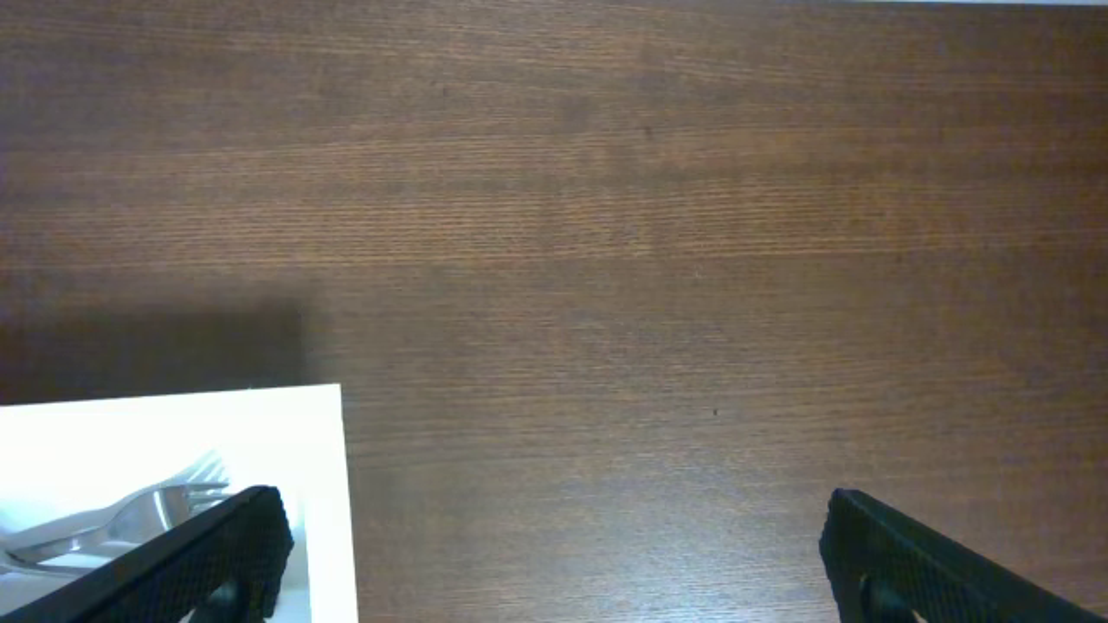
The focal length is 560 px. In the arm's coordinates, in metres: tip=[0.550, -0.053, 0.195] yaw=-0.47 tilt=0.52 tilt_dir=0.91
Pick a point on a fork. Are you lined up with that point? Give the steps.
Fork: at (156, 509)
Going straight down, the gripper lands at: (508, 405)
Gap right in the picture ≈ -0.170 m
Gap up in the picture ≈ -0.050 m
Picture right, in the arm's axes = (cos(yaw), sin(yaw)) = (cos(-0.47), sin(-0.47)) = (0.892, -0.453)
Picture up, in the arm's axes = (-sin(yaw), cos(yaw)) = (0.453, 0.892)
Move = gap right · picture right + gap up · picture up = -0.170 · (0.892, -0.453) + (-0.050) · (0.453, 0.892) = (-0.174, 0.032) m
Goal = tip + move = (0.550, -0.053) + (-0.174, 0.032) = (0.376, -0.021) m
Length of the move = √((-0.174)² + 0.032²) = 0.177 m
Lined up (within 0.02 m)? 0.177 ≥ 0.02, so no
